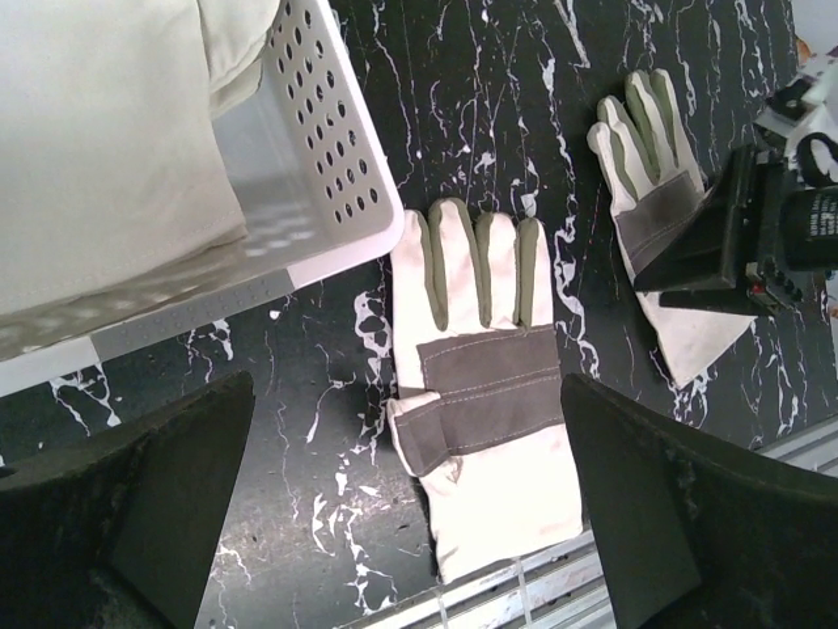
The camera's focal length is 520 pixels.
Which side of the glove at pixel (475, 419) are the gripper jaws on in the image, right or left? -> left
The basket at pixel (309, 176): which way does the glove have to move to get there, right or left? -> left
